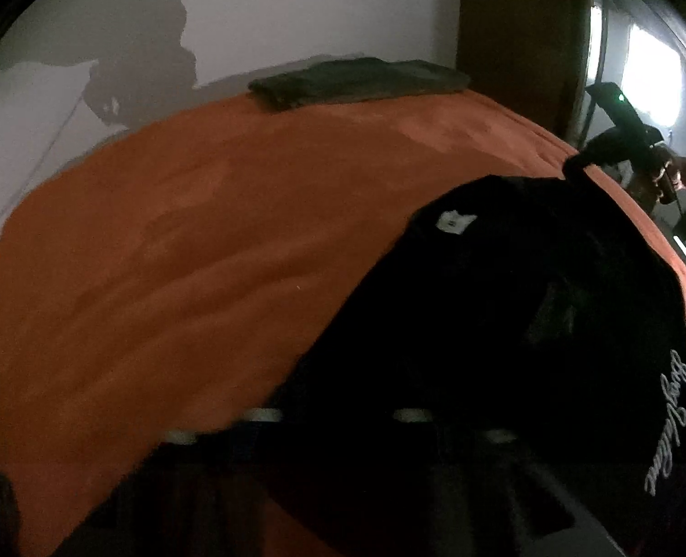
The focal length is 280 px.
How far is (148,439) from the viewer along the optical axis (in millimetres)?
142

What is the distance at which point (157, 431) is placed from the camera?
0.483 ft

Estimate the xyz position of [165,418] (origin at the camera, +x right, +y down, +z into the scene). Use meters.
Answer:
(-0.129, 0.101, 0.154)

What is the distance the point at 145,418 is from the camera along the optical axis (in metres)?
0.152

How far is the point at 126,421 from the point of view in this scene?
0.484ft

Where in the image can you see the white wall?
[320,21]

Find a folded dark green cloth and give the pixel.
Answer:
(362, 82)

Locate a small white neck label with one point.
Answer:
(453, 220)

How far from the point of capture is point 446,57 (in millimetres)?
869

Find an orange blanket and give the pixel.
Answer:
[194, 271]

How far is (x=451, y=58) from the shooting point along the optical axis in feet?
2.874

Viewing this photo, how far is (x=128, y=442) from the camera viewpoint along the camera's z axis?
138 mm

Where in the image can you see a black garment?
[521, 325]

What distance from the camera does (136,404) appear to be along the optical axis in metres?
0.157
